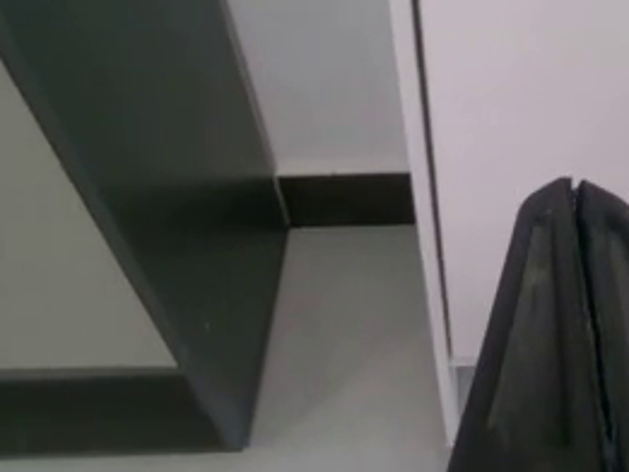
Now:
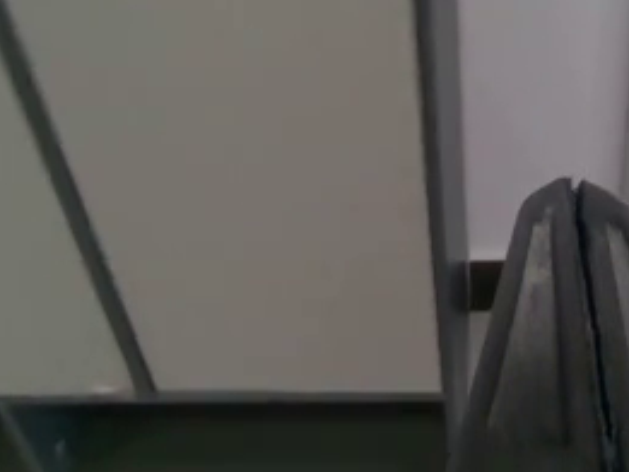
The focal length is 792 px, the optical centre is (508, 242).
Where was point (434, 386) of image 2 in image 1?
[166, 359]
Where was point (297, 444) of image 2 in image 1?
[56, 403]
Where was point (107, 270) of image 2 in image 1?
out of view
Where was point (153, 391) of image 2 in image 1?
out of view
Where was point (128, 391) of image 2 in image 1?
out of view
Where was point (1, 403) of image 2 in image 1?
out of view
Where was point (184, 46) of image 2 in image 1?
out of view
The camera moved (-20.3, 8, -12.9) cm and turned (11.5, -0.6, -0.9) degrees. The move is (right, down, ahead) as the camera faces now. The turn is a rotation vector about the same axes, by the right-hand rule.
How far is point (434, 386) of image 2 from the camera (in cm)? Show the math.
Same point in image 1: (166, 359)
Lens distortion: small
With the camera's turn undone = (166, 359) rotated by (-11.5, 0.6, 0.9) degrees = (155, 522)
Shift in x = 155 - 434 = -279 px
Pixels from centre = 155 - 508 = -353 px
Depth = (focal length · move right - pixels from centre · move ahead) / shift = (792 · (-20.3) - (-353) · (-12.9)) / (-279) = (-16077.6 - 4553.7) / (-279) = -20631.3 / (-279) = 73.9 cm
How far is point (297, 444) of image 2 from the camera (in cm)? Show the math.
Same point in image 1: (56, 403)
Lens distortion: small
With the camera's turn undone = (56, 403) rotated by (-11.5, 0.6, 0.9) degrees = (35, 569)
Shift in x = 35 - 297 = -262 px
Pixels from centre = 35 - 508 = -473 px
Depth = (focal length · move right - pixels from centre · move ahead) / shift = (792 · (-20.3) - (-473) · (-12.9)) / (-262) = (-16077.6 - 6101.7) / (-262) = -22179.3 / (-262) = 84.7 cm
